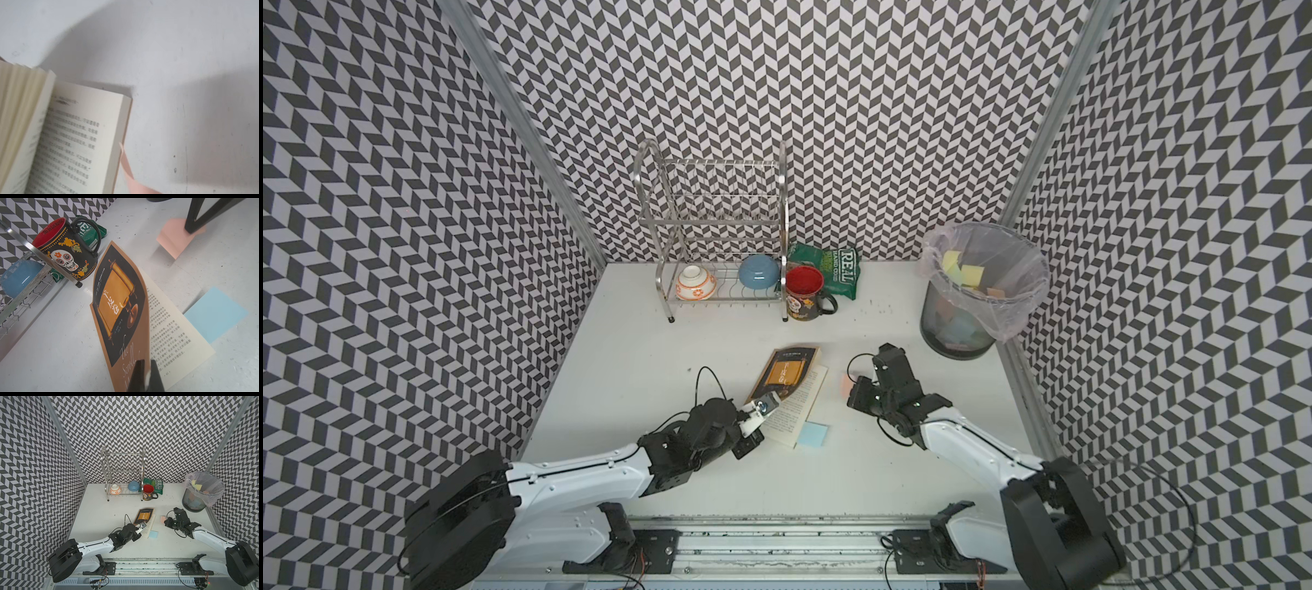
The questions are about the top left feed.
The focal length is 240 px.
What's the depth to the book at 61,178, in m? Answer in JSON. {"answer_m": 0.21}
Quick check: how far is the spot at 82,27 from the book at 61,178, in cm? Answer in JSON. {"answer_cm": 13}
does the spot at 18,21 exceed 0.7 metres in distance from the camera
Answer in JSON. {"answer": false}
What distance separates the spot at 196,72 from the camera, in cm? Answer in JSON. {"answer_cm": 16}
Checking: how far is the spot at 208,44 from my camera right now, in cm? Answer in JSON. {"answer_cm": 16}
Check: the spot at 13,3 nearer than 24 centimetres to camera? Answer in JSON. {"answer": false}
